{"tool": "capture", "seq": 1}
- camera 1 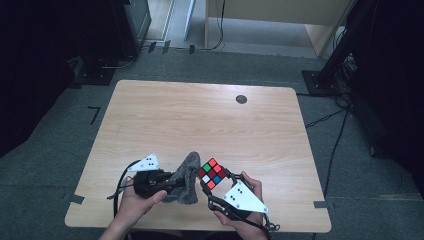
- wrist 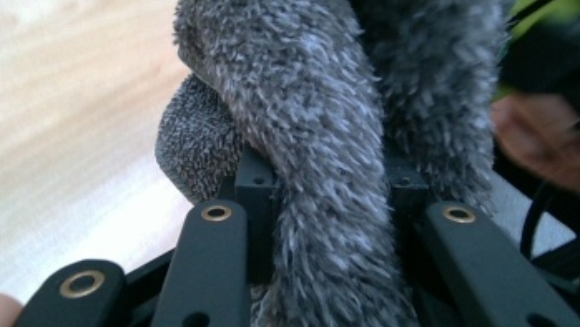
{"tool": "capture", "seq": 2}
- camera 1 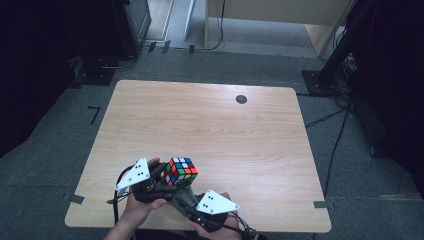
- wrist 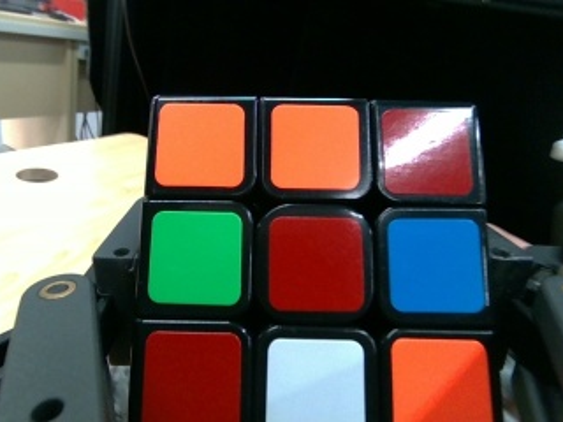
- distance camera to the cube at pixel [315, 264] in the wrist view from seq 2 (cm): 7.2
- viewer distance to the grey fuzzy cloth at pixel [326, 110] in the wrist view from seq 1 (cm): 7.9
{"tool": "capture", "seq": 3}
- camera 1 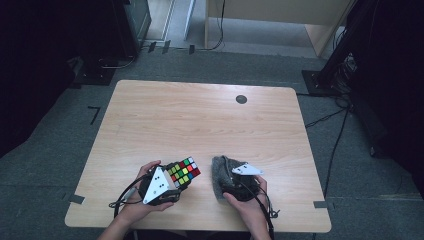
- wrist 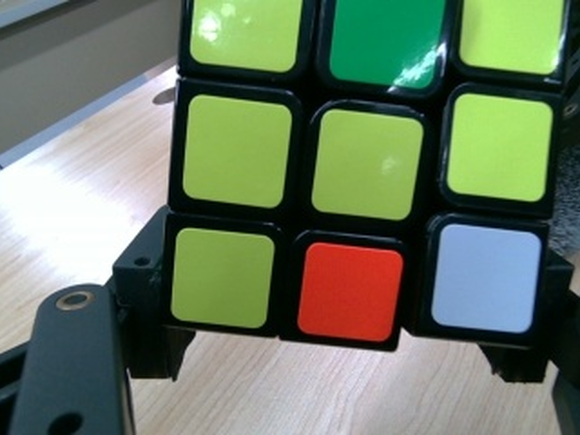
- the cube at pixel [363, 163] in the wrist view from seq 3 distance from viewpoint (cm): 6.7
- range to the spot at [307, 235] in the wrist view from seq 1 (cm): 7.5
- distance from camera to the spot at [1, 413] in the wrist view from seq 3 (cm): 6.2
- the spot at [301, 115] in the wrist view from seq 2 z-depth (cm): 7.7
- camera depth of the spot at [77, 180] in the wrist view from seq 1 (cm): 19.1
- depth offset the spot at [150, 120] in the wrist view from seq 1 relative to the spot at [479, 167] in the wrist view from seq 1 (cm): 15.2
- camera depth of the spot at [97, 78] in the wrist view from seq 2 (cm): 141.1
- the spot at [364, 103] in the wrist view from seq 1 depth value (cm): 8.1
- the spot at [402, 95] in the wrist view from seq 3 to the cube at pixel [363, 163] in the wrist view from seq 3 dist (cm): 1.3
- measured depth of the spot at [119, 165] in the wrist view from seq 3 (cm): 36.6
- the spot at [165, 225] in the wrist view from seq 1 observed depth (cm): 19.8
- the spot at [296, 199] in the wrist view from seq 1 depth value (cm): 7.7
